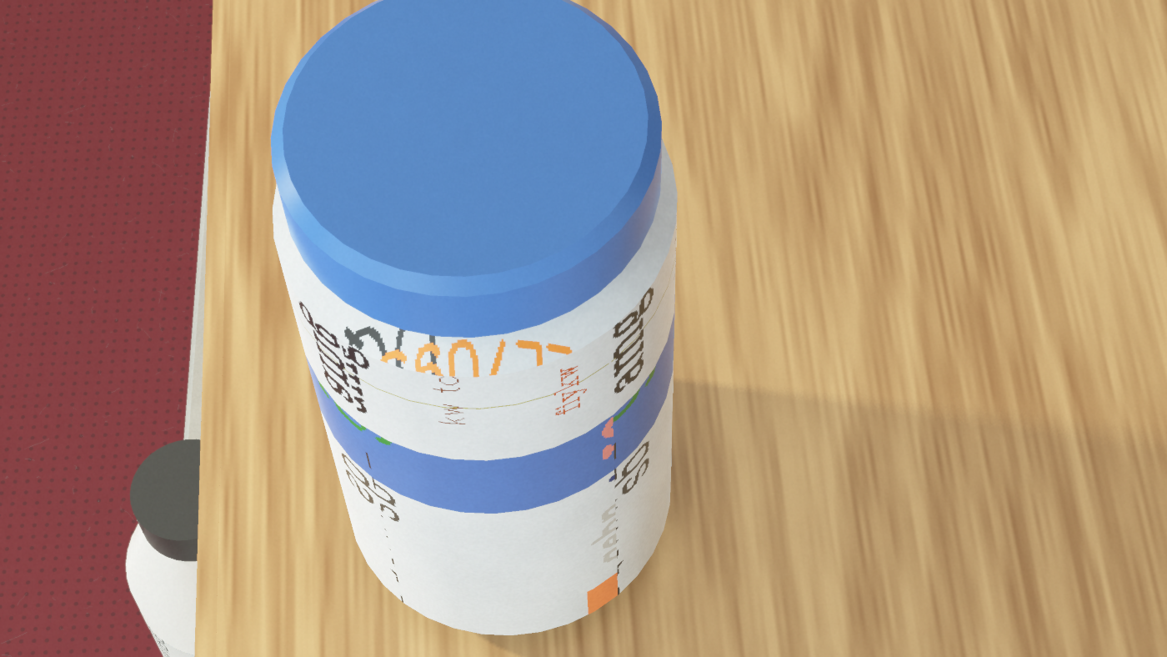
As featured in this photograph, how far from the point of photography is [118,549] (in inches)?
66.75

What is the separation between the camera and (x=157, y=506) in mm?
557

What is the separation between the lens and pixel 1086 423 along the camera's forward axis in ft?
1.354

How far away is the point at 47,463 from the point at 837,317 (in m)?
1.404

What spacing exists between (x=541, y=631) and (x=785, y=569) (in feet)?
0.158

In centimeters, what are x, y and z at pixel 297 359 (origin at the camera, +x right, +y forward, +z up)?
(-5.7, 42.5, -0.6)

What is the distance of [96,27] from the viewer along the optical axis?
1.973 m

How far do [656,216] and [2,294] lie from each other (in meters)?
1.593

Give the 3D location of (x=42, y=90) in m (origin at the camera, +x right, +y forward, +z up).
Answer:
(-0.496, 1.937, 0.218)

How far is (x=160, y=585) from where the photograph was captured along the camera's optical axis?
576mm

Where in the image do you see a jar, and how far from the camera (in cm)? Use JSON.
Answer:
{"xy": [485, 299], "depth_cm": 29.2}

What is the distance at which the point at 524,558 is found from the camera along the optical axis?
359 millimetres

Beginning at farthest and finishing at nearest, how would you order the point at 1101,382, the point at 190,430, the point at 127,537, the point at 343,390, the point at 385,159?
the point at 127,537, the point at 190,430, the point at 1101,382, the point at 343,390, the point at 385,159

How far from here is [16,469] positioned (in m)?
1.735

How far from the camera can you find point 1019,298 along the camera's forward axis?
1.403 feet

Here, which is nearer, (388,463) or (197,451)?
(388,463)

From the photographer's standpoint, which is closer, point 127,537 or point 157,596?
point 157,596
